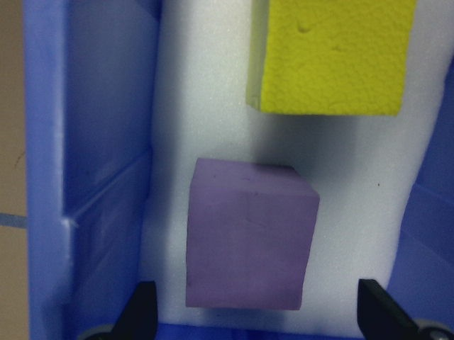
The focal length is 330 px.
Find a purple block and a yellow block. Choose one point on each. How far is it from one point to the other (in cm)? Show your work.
Purple block: pixel (251, 219), depth ≈ 14.8 cm
Yellow block: pixel (327, 57), depth ≈ 13.0 cm
Offset in the image plane ≈ 7.4 cm
Depth offset = 14.8 - 13.0 = 1.8 cm
Distance = √(offset in the image plane² + depth offset²) = √(7.4² + 1.8²) = 7.6 cm
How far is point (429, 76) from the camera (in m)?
0.194
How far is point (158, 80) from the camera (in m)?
0.191
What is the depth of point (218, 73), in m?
0.191
